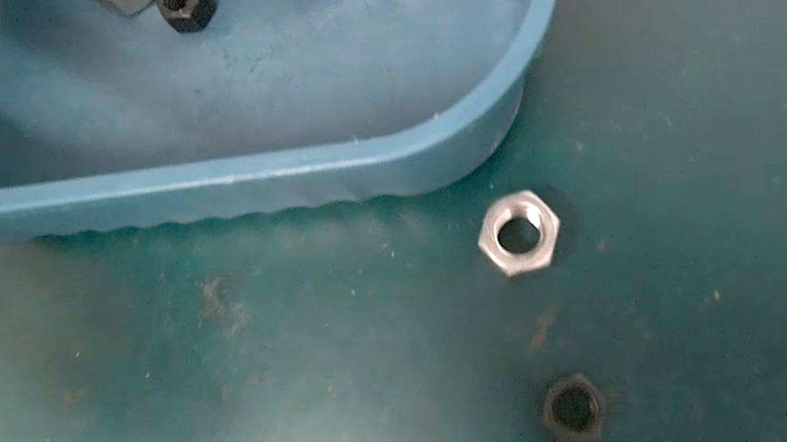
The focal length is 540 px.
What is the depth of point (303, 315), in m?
0.19
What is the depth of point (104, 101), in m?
0.22
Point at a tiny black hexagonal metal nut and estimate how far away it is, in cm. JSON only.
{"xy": [574, 410], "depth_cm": 17.0}
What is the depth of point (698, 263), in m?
0.18
